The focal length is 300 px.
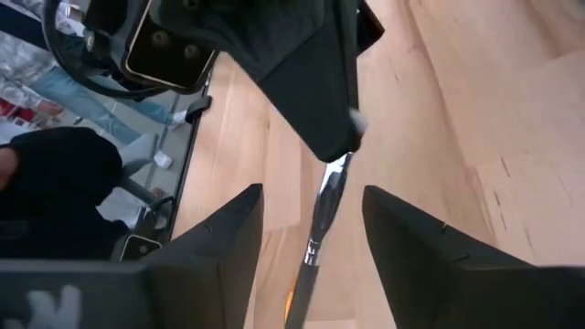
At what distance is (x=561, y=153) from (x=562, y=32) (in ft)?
0.32

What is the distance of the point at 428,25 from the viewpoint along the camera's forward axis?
286mm

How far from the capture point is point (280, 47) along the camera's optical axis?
96 millimetres

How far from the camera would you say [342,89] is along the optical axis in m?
0.09

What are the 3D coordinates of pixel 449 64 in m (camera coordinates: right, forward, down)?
(0.136, 0.251, -0.087)

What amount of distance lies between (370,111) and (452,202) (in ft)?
0.38

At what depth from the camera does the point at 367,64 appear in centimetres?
31.1

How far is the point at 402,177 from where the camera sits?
0.23 m

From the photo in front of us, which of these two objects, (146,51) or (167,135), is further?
(167,135)

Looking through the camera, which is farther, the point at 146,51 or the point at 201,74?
the point at 201,74

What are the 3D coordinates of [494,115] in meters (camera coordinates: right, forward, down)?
(0.146, 0.210, -0.036)

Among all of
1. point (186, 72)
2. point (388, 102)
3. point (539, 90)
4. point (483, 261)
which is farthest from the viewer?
point (388, 102)

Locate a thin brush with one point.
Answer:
(322,212)

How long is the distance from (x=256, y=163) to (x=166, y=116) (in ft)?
7.51

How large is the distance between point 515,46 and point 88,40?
0.28 metres

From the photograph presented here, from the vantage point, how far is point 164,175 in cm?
220.5

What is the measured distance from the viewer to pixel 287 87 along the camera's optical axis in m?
0.10

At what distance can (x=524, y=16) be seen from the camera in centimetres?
23.1
